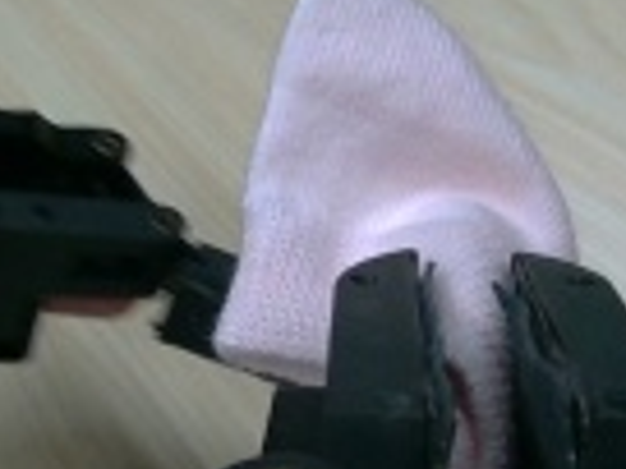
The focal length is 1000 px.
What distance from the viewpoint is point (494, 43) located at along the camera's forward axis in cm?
31.9

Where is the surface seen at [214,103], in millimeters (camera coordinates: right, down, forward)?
(-32, -43, 337)

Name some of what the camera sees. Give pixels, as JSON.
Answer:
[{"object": "pink sock", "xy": [393, 140]}]

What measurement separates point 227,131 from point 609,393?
26.0 centimetres

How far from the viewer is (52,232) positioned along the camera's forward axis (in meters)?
0.183

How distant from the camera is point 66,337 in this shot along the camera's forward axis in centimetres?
29.0

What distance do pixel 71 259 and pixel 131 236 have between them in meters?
0.012

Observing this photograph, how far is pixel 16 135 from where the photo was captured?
0.198 m

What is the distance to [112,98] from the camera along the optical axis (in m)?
0.352

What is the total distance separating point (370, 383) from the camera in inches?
3.09

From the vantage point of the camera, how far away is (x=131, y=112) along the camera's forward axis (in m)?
0.345

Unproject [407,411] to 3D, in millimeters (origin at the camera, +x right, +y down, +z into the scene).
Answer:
(7, 13, 75)

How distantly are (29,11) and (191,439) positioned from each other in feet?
0.687

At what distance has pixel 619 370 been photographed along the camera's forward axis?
0.258 ft
